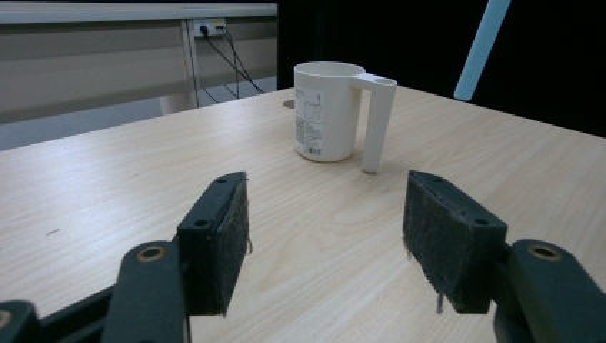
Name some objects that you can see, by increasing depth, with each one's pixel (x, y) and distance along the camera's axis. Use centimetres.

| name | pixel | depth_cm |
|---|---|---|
| light blue stick | [462, 89] | 22.5 |
| white plastic mug | [328, 96] | 30.8 |
| white power outlet | [213, 26] | 145.8 |

